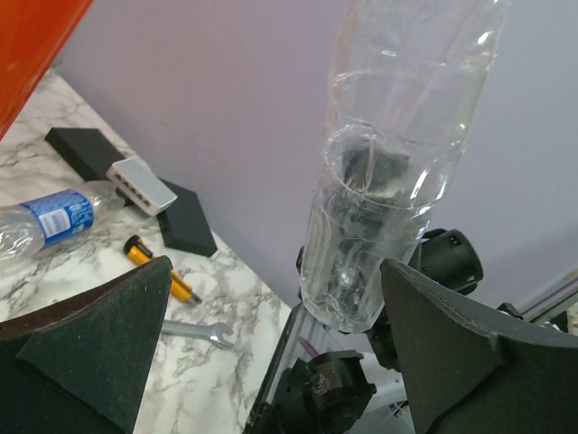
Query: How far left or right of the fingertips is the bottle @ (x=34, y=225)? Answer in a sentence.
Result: With respect to the gripper tips, the lateral displacement of the bottle @ (x=34, y=225) is 271 millimetres to the left.
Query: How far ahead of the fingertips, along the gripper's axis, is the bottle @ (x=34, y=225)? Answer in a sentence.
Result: Measured along the approach axis, the fingertips are short of the bottle @ (x=34, y=225) by 158 millimetres.
